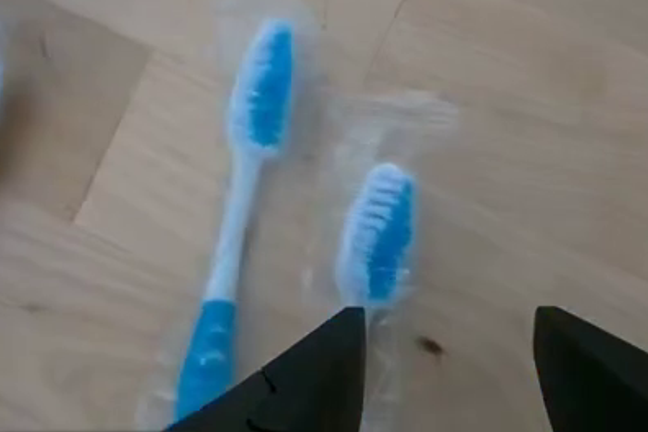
<question>Trimming one side off the image so that the handle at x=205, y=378 stays in, which side goes, the right or left?
A: right
B: left</question>
<answer>A</answer>
<question>From the camera's view, which way would the handle have to be slid to move it toward the gripper, right or left?
A: left
B: right</question>
<answer>B</answer>
